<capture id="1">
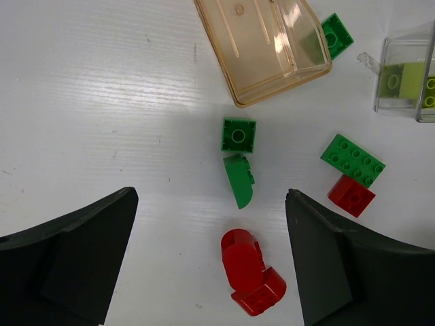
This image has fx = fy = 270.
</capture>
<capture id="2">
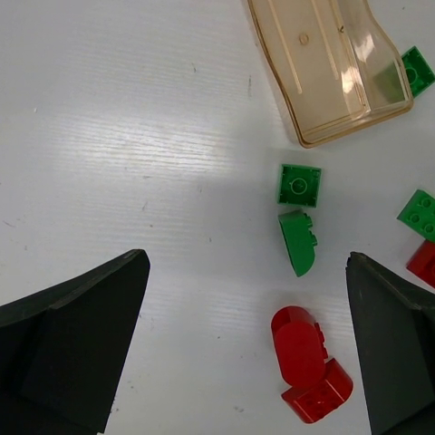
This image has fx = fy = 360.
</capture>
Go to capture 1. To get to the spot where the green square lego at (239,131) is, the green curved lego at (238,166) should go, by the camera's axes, 0 cm to the right, 3 cm up and 0 cm forward.
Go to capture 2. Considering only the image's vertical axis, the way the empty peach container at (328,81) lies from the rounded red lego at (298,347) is up.
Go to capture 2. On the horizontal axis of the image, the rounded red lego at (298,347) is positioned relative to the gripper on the right.
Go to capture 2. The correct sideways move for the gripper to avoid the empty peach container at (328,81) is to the left.
